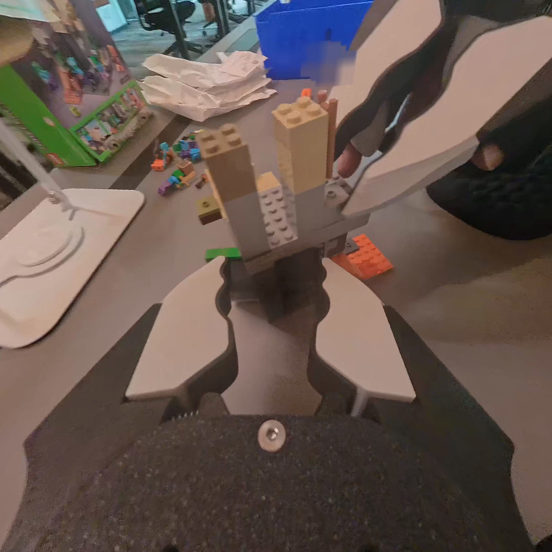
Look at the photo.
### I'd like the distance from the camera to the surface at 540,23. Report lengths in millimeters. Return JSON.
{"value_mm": 82}

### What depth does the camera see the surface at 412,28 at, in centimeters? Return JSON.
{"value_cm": 10.2}

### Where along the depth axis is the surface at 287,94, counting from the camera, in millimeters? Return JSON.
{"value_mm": 463}

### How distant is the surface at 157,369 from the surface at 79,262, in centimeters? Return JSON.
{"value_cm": 28.2}

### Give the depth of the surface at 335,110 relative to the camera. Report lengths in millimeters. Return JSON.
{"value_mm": 89}

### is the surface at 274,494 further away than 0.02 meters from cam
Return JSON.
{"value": true}

